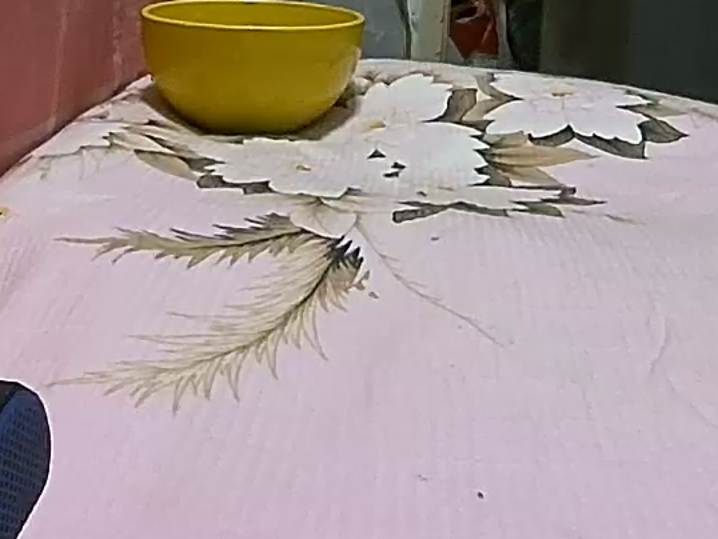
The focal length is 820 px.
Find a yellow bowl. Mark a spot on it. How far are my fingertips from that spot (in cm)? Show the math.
Where the fingertips would meet: at (383, 369), depth ≈ 13.1 cm
Yellow bowl: at (243, 66), depth ≈ 44.2 cm
Ahead = object depth − fingertip depth = 44.2 − 13.1 = 31.1 cm
Right of the fingertips ≈ -7.7 cm
Down from the fingertips ≈ -8.4 cm
Total distance = √(ahead² + right² + down²) = √(31.1² + (-7.7)² + (-8.4)²) = 33.1 cm
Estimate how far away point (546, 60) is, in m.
1.745
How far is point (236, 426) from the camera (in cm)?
19.1
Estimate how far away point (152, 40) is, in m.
0.453
